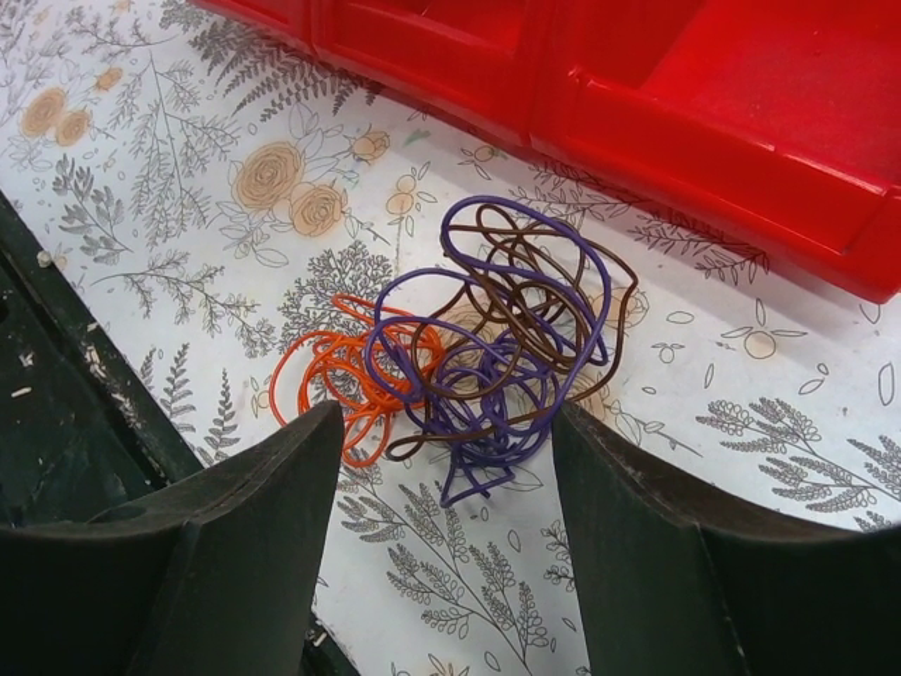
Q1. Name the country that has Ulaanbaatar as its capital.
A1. Ulaanbaatar is the capital of Mongolia.

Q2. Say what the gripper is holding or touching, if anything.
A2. The gripper seems to be holding a tangle of purple and brown cords between its jaws.

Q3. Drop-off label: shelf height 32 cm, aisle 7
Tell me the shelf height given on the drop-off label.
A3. The shelf height is 32 cm.

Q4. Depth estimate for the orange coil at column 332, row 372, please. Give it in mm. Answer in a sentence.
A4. In this image, the depth of the orange coil at column 332, row 372 is roughly 225 mm.

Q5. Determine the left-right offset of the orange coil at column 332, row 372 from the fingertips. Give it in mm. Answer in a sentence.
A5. The lateral shift required before the jaws line up with the orange coil at column 332, row 372 is 47 mm to the left.

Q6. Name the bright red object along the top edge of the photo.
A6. A red plastic bin with compartments

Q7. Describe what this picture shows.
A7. Two black gripper jaws are around tangled purple and brown cords, with an orange tangle beside them, on a white surface with a floral print near a red compartmented container.

